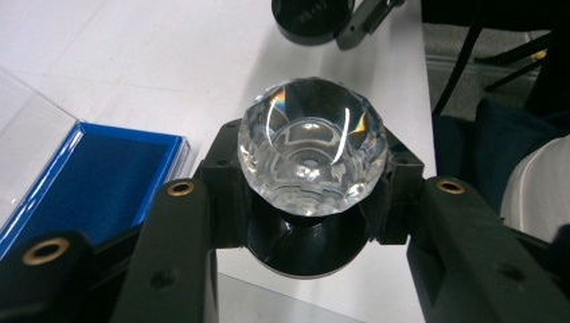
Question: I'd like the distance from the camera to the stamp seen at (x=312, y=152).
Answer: Around 76 mm.

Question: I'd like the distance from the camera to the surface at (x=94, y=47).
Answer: Around 286 mm.

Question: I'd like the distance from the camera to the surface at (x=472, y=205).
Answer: Around 66 mm.

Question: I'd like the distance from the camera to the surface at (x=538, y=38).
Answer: Around 1160 mm.

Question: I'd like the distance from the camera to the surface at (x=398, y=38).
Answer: Around 283 mm.

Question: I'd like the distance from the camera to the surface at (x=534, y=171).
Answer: Around 236 mm.

